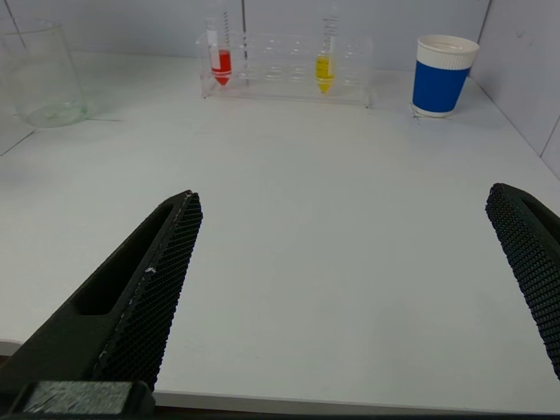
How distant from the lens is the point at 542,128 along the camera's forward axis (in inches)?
16.36

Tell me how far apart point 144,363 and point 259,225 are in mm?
242

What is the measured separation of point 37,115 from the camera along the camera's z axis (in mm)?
460

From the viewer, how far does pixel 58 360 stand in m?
0.067

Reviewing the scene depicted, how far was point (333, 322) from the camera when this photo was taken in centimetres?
24.5

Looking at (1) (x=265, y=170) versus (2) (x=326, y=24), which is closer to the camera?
(1) (x=265, y=170)

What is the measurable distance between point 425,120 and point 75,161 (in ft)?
1.366

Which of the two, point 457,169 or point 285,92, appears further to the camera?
point 285,92

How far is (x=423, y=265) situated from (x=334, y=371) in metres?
0.115

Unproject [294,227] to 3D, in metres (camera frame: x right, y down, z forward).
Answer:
(0.013, 0.015, 0.322)

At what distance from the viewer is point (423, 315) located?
24.7cm

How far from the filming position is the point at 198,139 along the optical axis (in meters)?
0.443

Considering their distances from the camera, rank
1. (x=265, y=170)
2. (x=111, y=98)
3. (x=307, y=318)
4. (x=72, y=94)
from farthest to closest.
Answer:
(x=111, y=98), (x=72, y=94), (x=265, y=170), (x=307, y=318)

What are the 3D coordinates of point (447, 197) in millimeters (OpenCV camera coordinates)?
(162, -12, 354)

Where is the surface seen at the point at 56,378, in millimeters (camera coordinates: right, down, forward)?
(-36, 27, 64)

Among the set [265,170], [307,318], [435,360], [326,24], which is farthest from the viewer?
[326,24]

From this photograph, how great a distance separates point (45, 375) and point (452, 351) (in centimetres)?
22.4

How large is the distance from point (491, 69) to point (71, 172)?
58.7cm

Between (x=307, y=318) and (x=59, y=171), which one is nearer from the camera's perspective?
(x=307, y=318)

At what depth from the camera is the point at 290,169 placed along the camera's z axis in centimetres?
39.3

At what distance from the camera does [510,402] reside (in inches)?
7.79

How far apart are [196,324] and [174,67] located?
0.517 m

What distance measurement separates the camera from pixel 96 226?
0.325m
